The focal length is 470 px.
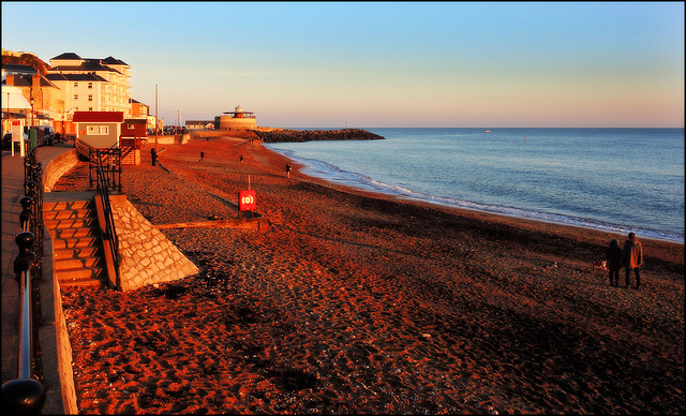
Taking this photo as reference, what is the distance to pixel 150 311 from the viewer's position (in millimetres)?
7766

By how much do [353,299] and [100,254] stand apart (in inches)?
195

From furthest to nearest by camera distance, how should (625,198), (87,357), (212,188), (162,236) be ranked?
1. (625,198)
2. (212,188)
3. (162,236)
4. (87,357)

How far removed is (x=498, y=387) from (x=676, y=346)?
5367mm

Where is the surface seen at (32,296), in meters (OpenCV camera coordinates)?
(-3.03, 0.86, 4.56)

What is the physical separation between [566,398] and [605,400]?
2.34 feet

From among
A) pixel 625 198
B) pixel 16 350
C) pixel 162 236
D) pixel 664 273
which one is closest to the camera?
pixel 16 350

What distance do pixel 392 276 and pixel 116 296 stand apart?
6485 mm

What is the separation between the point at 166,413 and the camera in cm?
518

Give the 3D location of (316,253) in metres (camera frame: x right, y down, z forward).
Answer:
(-0.74, 1.29, 13.23)

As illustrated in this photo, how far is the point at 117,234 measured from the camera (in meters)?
8.94

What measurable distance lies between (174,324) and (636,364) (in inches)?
323

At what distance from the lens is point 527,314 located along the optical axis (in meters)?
10.2

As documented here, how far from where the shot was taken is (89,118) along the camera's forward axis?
26.2 metres

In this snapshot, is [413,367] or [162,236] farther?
[162,236]

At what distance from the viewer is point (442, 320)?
30.5ft

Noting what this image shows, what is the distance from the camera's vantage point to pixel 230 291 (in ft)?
30.3

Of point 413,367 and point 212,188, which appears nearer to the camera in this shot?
point 413,367

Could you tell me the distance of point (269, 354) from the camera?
6.92 m

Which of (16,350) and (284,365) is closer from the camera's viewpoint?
(16,350)

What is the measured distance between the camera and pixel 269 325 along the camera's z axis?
26.0 feet

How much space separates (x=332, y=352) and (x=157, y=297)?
3.46 metres

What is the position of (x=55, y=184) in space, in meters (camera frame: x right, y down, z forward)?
(-11.19, -0.90, 18.17)
